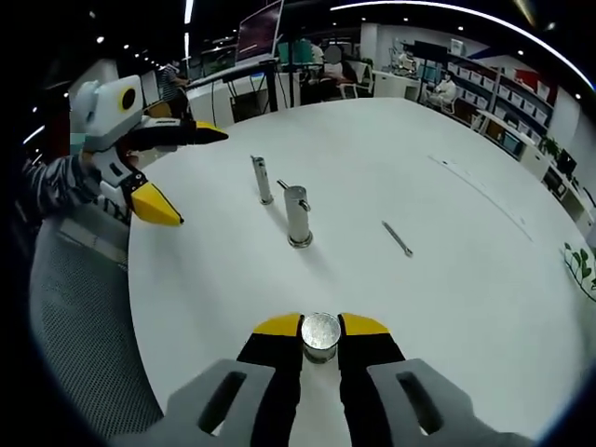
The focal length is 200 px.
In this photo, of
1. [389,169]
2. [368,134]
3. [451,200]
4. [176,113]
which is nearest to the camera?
[451,200]

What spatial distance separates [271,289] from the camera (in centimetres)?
17.6

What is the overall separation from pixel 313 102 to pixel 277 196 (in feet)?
7.471

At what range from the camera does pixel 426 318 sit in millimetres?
147

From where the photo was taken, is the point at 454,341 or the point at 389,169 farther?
the point at 389,169

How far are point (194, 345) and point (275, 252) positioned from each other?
0.420 ft

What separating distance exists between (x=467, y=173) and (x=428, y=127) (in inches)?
11.04

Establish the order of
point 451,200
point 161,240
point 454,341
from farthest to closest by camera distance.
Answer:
point 451,200 → point 161,240 → point 454,341

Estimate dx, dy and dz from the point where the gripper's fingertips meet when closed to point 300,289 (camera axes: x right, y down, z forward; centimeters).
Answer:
(-1.3, -0.5, 5.0)

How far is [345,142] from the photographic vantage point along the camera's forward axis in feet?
1.218

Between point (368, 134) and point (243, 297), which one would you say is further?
point (368, 134)

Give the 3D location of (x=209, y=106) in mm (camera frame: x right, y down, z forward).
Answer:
(-940, -1125, 1400)

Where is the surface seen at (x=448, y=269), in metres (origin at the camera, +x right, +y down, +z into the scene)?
(0.156, 0.047, 0.180)

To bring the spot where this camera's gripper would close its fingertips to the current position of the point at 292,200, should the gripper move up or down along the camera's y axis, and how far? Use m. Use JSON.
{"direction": "up", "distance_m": 0.084}

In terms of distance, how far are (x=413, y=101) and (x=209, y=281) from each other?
410.8cm

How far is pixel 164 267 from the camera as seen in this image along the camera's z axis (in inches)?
7.36

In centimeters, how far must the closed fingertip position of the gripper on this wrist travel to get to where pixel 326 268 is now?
6.8

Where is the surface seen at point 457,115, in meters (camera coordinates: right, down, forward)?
(3.504, -2.681, 3.111)

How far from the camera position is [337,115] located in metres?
0.501

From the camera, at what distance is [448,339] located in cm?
13.0

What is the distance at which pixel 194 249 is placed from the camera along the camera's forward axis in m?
0.205

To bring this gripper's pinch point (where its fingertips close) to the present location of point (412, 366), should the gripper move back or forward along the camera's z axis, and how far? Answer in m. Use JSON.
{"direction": "back", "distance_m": 0.076}

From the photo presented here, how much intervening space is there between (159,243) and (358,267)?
0.254 m

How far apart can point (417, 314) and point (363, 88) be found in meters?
3.842

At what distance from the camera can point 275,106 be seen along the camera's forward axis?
728 millimetres

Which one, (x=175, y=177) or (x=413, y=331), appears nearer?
(x=413, y=331)

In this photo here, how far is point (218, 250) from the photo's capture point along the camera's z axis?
0.669ft
